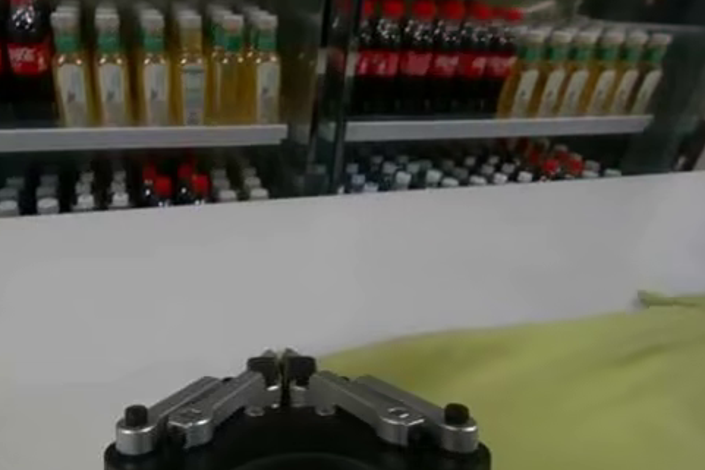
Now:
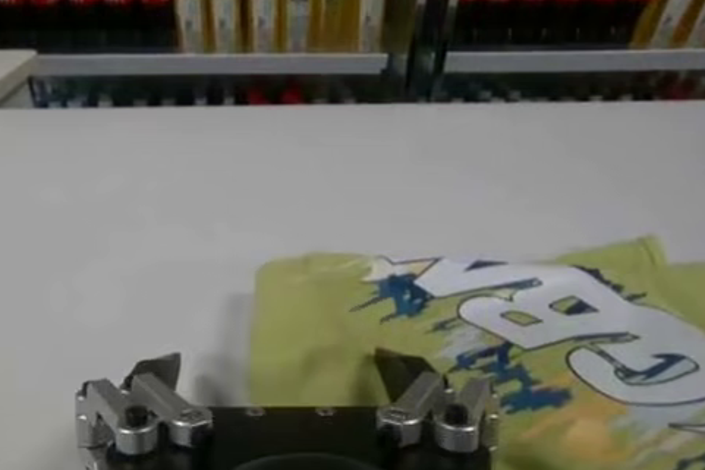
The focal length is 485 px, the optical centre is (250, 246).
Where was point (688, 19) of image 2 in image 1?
[537, 94]
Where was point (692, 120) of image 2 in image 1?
[601, 200]
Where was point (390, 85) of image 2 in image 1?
[290, 153]
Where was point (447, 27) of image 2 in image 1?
[346, 98]
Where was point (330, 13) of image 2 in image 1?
[226, 85]
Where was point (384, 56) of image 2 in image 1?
[283, 127]
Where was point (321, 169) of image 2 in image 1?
[272, 294]
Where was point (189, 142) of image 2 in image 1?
[95, 265]
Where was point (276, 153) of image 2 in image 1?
[211, 273]
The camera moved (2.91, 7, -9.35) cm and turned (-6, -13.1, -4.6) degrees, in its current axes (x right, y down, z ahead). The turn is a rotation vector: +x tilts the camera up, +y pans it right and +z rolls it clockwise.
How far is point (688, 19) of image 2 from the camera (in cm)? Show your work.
In image 1: (537, 94)
Lens distortion: small
With the camera's turn undone = (537, 94) rotated by (6, 13.1, 4.6) degrees = (749, 34)
Parallax in x = 749 - 688 = 61 px
Pixels from centre = 749 - 250 = 499 px
Depth = (focal length * move right - pixels from centre * move ahead) / parallax = (485 * 2.91 - 499 * (-9.35)) / 61 = (1411.35 - (-4665.65)) / 61 = 6077 / 61 = 99.6 cm
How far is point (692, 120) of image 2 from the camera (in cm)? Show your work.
In image 1: (601, 200)
Lens distortion: small
With the camera's turn undone = (601, 200) rotated by (6, 13.1, 4.6) degrees = (821, 172)
Parallax in x = 821 - 692 = 129 px
Pixels from centre = 821 - 250 = 571 px
Depth = (focal length * move right - pixels from centre * move ahead) / parallax = (485 * 2.91 - 571 * (-9.35)) / 129 = (1411.35 - (-5338.85)) / 129 = 6750.2 / 129 = 52.3 cm
